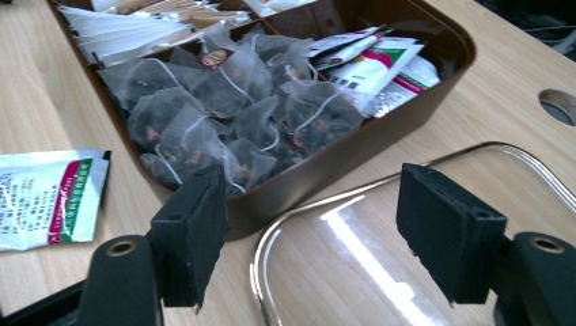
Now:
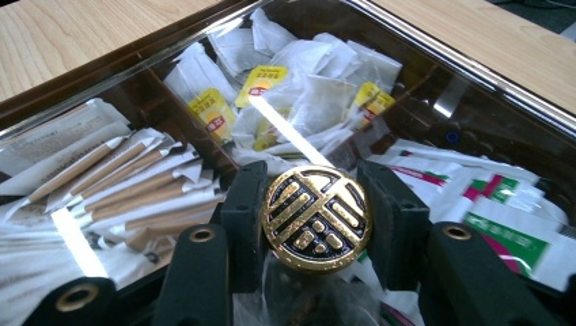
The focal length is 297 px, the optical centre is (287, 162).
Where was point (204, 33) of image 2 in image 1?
out of view
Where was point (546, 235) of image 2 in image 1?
[408, 47]
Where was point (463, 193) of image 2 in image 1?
[373, 34]
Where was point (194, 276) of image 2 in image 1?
on the gripper
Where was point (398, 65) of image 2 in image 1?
out of view
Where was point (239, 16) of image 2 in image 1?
out of view
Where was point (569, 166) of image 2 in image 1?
[438, 37]
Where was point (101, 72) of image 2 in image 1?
out of view
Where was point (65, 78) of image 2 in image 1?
out of view
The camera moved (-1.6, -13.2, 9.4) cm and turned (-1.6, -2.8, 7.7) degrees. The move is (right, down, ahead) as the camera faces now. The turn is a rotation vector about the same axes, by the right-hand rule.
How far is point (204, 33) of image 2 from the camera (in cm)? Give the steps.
In image 1: out of view, so can't triangulate
Depth ~ 19.2 cm
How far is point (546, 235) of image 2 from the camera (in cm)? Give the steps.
In image 1: (408, 47)
Lens distortion: small
Corrected for the turn = (408, 47) rotated by (1.6, 2.8, -7.7) degrees = (409, 18)
Disparity in y = 18 - 235 = -217 px
Pixels from centre = 18 - 162 = -144 px
Depth = (focal length * move down - pixels from centre * move ahead) / disparity = (297 * (-13.2) - (-144) * 9.4) / (-217) = (-3920.4 - (-1353.6)) / (-217) = -2566.8 / (-217) = 11.8 cm
